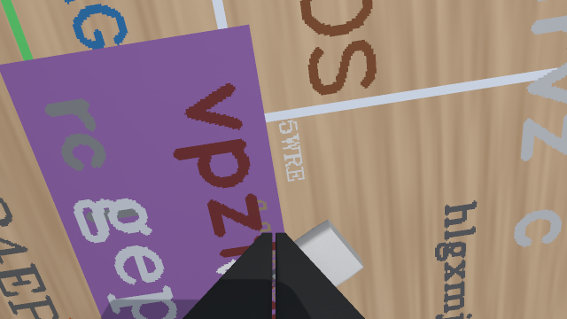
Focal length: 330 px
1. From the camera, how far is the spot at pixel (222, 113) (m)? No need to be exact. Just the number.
0.10
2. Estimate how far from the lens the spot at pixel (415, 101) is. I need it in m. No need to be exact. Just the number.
0.10
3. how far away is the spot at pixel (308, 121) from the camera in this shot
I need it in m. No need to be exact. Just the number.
0.10
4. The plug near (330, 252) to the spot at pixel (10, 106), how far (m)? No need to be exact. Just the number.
0.11
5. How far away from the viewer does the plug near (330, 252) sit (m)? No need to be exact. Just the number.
0.11
